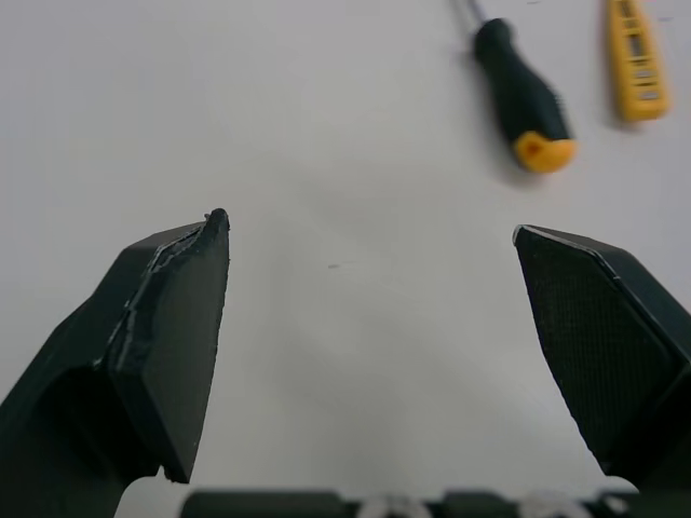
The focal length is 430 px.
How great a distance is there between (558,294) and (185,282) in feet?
0.224

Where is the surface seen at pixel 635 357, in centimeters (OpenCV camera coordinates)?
(4.2, 1.4, 6.0)

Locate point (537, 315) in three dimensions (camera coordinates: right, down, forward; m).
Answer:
(0.041, 0.012, 0.090)

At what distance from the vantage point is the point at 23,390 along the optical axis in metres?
0.052

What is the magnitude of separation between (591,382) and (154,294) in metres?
0.071

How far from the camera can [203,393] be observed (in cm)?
7.6

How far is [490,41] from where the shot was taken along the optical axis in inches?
8.61

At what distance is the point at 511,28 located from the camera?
0.724ft

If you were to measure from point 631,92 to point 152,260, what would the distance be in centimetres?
24.9

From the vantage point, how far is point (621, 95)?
22.3cm

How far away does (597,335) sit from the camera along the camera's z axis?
6.8cm

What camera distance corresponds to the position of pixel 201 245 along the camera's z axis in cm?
7.8

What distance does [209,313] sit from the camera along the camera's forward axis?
0.267 feet

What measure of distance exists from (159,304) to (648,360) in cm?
6.9

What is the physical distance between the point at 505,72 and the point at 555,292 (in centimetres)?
16.4

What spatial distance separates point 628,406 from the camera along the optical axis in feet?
0.203

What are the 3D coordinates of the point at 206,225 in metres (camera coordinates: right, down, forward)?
(-0.029, -0.007, 0.088)
